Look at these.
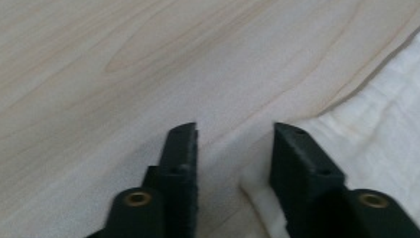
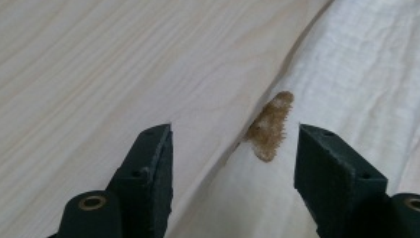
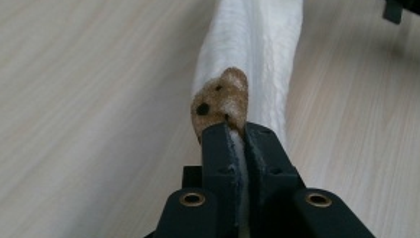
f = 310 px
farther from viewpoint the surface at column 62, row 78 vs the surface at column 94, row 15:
surface at column 94, row 15
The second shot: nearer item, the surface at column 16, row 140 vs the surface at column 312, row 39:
surface at column 16, row 140
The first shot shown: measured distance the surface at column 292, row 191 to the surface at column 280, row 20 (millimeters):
89
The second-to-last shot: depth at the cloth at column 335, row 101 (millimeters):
169
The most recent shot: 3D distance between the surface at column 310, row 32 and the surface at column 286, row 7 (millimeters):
142
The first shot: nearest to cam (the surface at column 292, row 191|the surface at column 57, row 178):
surface at column 292, row 191
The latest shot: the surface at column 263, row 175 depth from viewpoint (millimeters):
79
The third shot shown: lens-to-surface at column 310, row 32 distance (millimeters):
340
